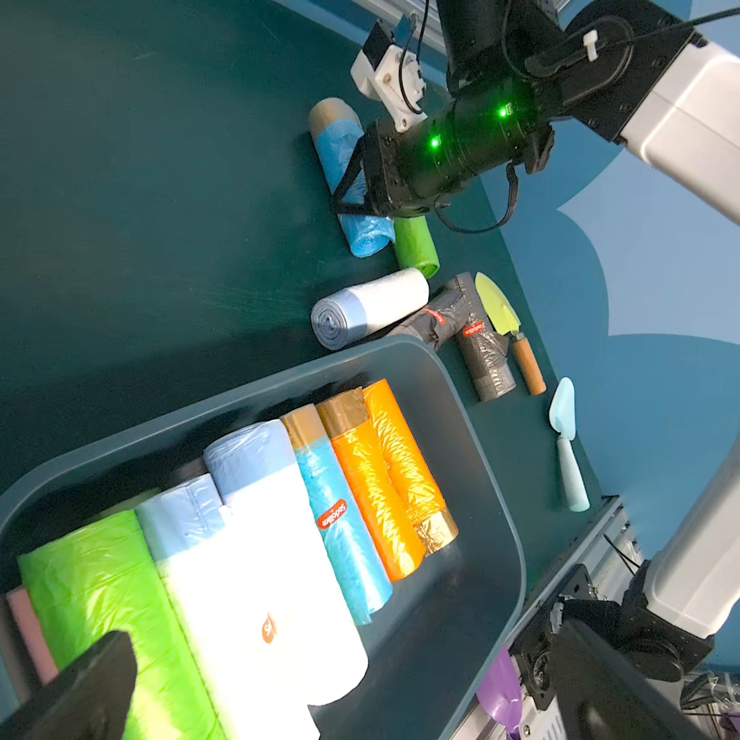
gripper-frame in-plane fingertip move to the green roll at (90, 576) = Left 101 millimetres, down 48 millimetres
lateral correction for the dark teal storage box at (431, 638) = Right
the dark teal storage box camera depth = 348 millimetres
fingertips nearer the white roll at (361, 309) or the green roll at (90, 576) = The green roll
